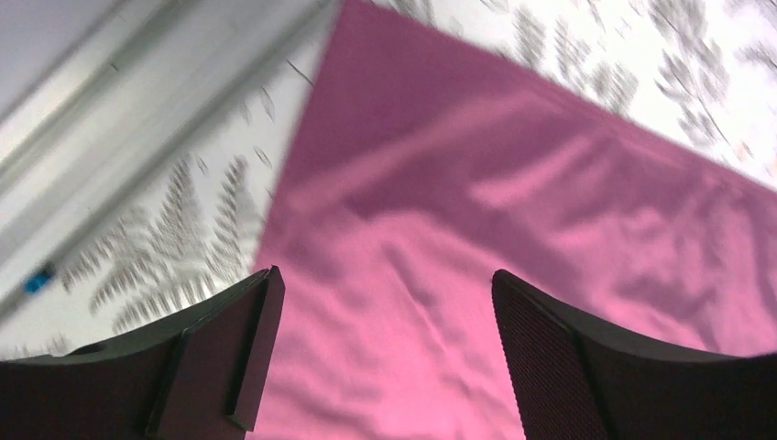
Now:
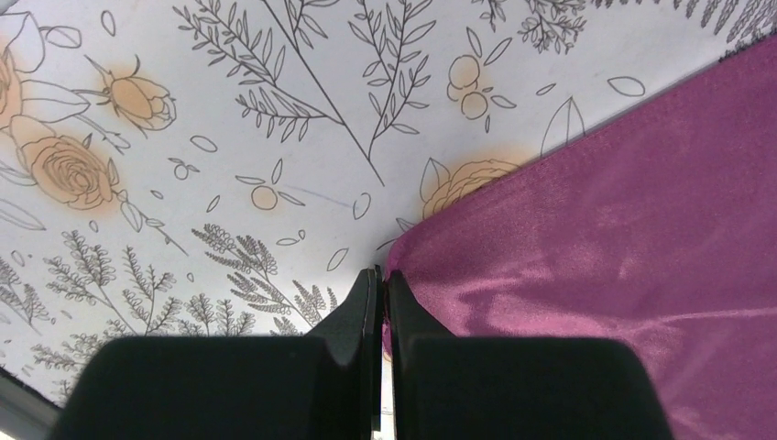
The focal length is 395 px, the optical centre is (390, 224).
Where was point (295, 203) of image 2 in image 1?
out of view
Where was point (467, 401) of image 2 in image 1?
on the gripper
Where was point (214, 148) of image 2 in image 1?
out of view
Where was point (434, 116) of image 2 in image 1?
out of view
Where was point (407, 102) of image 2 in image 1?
out of view
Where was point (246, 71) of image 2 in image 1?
out of view
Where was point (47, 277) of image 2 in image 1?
out of view
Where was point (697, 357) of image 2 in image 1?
out of view
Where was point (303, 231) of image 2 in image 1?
out of view
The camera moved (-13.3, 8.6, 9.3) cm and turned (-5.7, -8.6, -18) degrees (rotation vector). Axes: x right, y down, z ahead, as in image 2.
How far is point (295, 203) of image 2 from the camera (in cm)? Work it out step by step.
Match in image 1: out of view, so can't triangulate
Depth by eye ≈ 13.7 cm
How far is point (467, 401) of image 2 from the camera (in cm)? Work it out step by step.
Match in image 1: it moves with the camera, so can't triangulate
Depth by eye ≈ 3.0 cm
